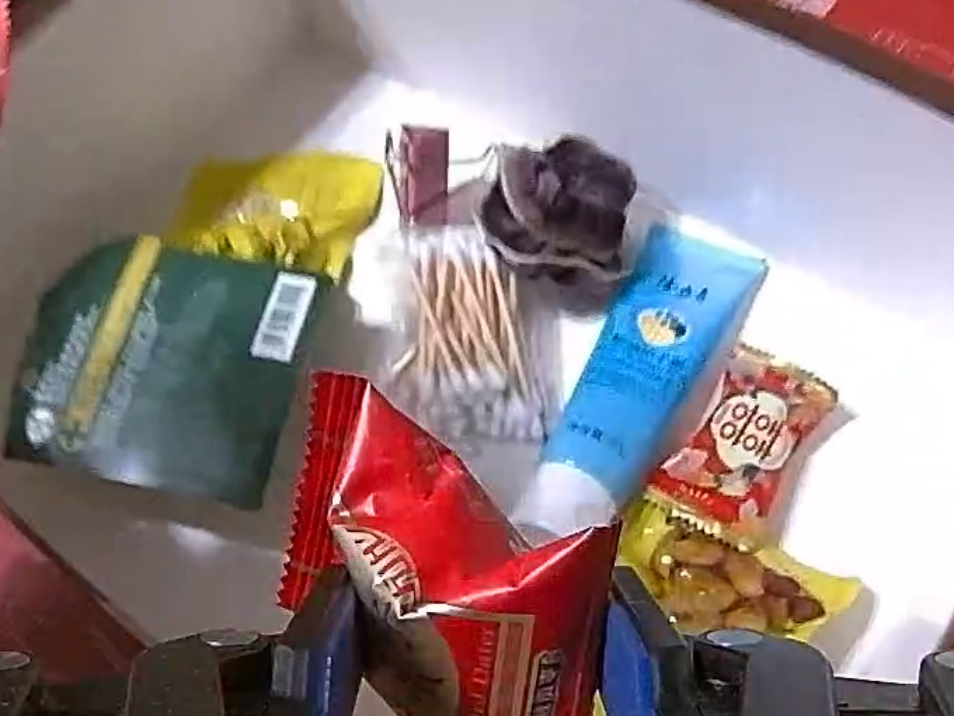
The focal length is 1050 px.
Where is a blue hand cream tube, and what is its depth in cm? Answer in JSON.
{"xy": [681, 303], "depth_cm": 36.6}
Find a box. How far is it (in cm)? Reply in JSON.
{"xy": [299, 0], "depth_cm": 44.5}
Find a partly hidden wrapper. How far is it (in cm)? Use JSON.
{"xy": [479, 628], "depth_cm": 12.1}
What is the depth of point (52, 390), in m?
0.346
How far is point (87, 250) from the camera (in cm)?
40.9
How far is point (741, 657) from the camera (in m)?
0.093
